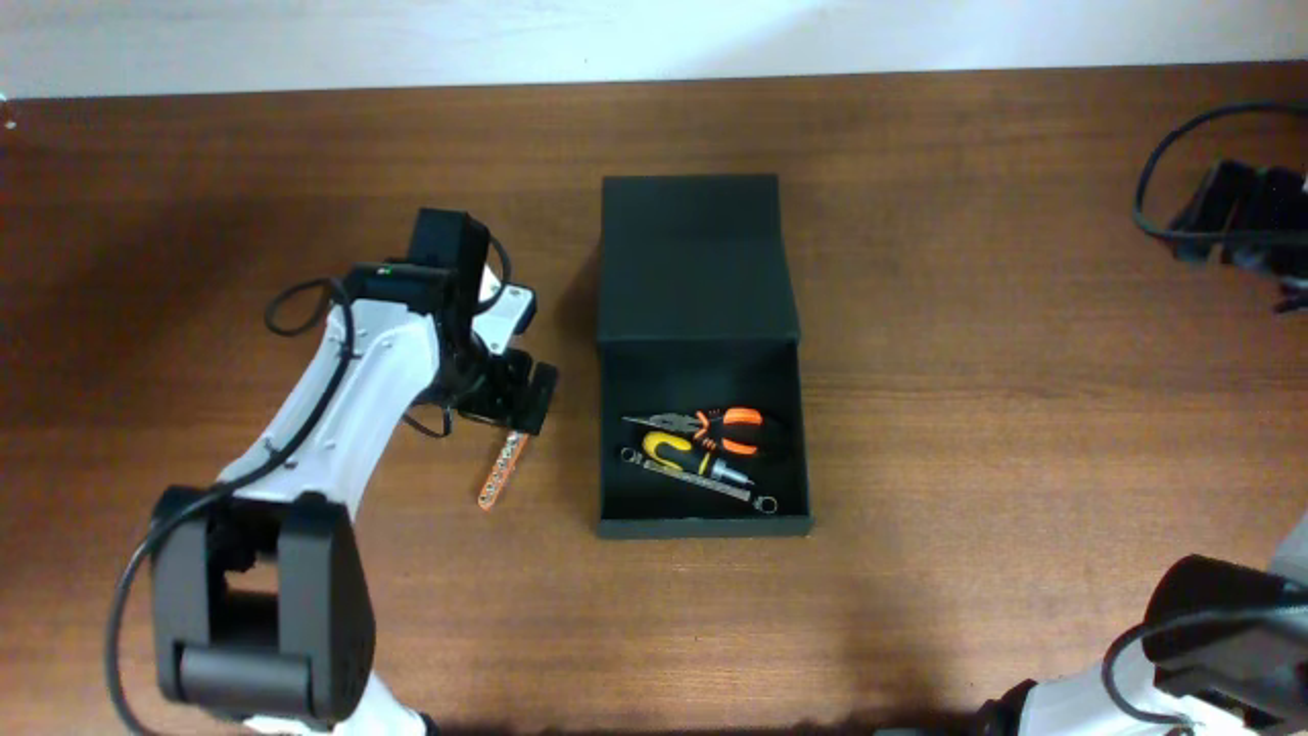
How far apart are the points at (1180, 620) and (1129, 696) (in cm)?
9.1
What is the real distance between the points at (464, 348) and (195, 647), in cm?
27.3
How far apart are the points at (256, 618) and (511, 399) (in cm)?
33.1
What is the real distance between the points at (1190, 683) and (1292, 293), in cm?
27.6
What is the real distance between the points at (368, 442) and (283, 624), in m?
0.118
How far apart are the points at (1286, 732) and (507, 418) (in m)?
0.557
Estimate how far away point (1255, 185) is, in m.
0.589
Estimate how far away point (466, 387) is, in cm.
74.7
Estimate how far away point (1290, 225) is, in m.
0.576
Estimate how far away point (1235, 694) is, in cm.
47.8
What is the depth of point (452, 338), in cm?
64.4
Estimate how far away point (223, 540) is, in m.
0.483
